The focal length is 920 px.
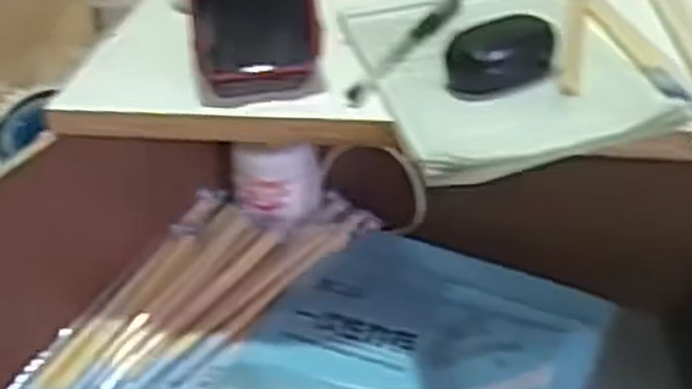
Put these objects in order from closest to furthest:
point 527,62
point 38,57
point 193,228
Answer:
point 527,62 → point 193,228 → point 38,57

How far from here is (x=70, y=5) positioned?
4.142 ft

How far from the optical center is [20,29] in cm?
121.2

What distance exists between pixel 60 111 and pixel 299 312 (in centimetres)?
21.2

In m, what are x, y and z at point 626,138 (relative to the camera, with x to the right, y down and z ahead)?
(0.151, -0.030, 0.498)

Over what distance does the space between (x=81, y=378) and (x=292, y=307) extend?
151 mm

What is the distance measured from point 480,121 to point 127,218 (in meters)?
0.274

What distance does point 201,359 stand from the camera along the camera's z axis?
2.046 ft

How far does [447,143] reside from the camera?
0.497 m

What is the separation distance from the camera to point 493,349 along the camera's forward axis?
1.931ft

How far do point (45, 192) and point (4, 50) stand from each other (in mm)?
703

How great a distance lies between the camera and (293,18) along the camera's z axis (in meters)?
0.555

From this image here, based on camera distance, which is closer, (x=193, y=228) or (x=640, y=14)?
(x=640, y=14)

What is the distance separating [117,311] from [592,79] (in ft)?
1.158

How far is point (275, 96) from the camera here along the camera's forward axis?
0.566 metres

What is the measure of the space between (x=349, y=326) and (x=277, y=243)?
97 mm

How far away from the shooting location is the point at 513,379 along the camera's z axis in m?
0.571

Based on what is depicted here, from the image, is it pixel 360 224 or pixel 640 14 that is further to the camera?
pixel 360 224

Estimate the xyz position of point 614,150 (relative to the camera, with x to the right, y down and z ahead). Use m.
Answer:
(0.144, -0.024, 0.499)

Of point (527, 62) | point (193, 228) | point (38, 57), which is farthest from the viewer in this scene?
point (38, 57)

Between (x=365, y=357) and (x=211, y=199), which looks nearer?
(x=365, y=357)

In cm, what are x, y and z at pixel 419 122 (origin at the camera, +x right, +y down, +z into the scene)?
(4.1, -4.0, 51.6)

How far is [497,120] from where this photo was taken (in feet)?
1.691
